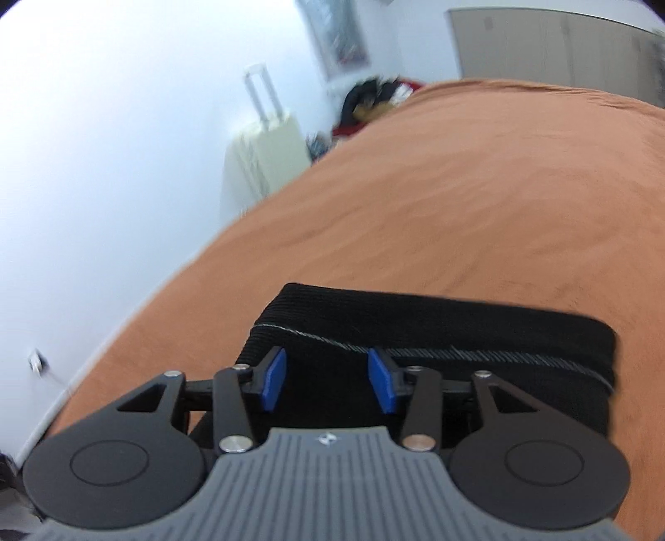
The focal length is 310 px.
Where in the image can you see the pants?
[457,324]

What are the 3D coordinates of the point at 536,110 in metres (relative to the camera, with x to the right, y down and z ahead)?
(0.583, -0.483, 0.649)

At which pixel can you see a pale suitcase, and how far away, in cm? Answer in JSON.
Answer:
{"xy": [265, 154], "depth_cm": 164.2}

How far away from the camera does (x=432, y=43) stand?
8.894 feet

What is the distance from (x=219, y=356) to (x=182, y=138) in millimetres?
1533

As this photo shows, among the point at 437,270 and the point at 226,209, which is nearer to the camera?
the point at 437,270

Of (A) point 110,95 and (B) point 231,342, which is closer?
(B) point 231,342

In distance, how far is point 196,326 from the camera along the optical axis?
35.5 cm

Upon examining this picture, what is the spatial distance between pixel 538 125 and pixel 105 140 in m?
1.674

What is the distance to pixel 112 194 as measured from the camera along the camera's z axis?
1.172m

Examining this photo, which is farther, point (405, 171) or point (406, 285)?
point (405, 171)

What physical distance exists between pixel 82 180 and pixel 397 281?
1.477 metres

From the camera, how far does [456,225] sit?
371 mm

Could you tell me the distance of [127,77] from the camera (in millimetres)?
1036

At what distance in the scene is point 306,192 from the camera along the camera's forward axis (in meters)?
0.545

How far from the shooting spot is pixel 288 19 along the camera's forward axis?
5.506ft

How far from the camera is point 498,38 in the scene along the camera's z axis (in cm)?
222.0

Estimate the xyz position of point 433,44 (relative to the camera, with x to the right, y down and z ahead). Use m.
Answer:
(1.177, -2.743, 2.721)

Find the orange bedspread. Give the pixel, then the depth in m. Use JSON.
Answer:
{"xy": [457, 187], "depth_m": 0.439}

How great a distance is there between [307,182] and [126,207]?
3.893ft
